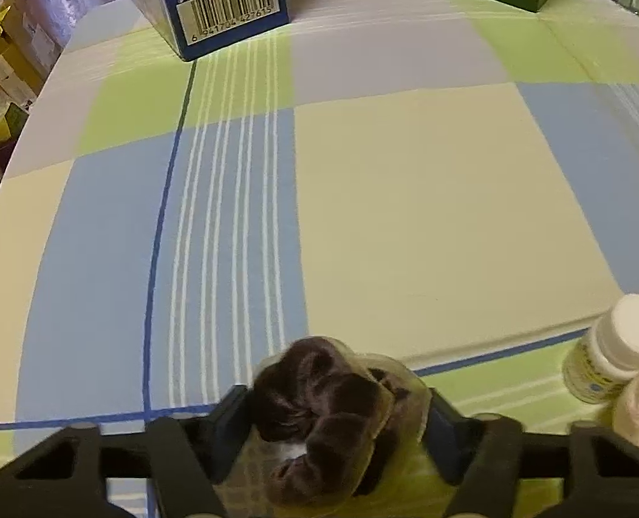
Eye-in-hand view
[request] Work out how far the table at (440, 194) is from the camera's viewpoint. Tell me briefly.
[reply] Approximately 220 millimetres.
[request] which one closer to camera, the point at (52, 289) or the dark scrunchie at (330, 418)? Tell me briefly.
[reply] Closer: the dark scrunchie at (330, 418)
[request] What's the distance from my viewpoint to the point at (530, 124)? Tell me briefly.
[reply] Maybe 245 millimetres.
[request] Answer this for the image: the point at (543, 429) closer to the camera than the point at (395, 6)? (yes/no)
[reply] Yes
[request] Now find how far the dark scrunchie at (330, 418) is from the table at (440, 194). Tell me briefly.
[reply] Somewhere around 136 millimetres.
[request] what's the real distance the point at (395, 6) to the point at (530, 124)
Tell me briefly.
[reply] About 172 millimetres apart.
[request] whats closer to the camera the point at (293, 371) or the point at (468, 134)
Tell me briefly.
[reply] I'd say the point at (293, 371).
